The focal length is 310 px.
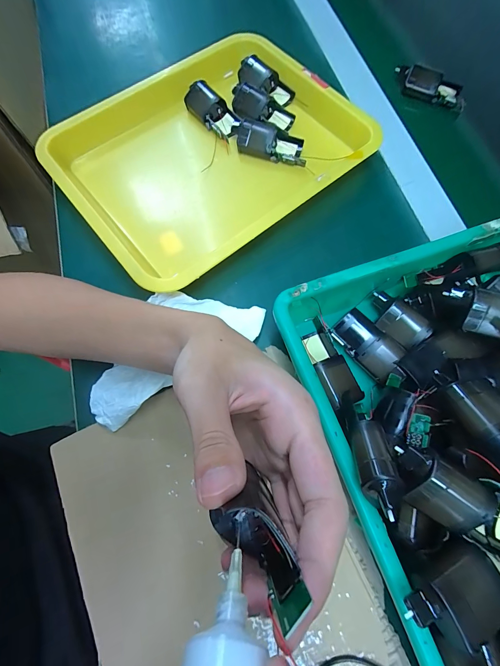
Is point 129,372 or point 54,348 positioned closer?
point 54,348

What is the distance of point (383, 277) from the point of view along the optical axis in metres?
0.268

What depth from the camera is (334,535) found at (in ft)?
0.361

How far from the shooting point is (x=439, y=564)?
18.5cm

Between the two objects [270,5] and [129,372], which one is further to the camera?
[270,5]

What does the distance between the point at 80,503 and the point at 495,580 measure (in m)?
0.286

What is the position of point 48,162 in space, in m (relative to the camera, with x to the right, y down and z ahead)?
(-0.224, -0.190, 0.342)

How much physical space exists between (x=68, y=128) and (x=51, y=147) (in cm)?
3.1

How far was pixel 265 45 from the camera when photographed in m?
0.403

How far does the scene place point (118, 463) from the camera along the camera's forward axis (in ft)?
0.862

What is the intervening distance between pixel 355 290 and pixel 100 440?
0.260 metres

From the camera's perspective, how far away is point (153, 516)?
0.246 meters

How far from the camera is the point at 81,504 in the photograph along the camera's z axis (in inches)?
9.72

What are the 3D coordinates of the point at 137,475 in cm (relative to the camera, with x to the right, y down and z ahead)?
(-9.5, 12.1, 26.0)

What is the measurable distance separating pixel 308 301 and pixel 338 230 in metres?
0.142

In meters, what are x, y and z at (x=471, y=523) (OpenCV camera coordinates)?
(0.133, 0.114, 0.184)

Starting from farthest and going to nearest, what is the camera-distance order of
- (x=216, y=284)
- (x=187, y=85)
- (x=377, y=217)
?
(x=187, y=85)
(x=377, y=217)
(x=216, y=284)

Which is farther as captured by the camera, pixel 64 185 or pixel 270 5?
pixel 270 5

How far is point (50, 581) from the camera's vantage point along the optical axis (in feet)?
0.918

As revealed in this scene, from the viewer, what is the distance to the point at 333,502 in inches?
4.61

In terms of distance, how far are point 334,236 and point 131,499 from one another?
0.333m

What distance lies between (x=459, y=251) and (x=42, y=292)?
360 mm

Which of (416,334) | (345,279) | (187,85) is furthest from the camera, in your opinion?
(187,85)
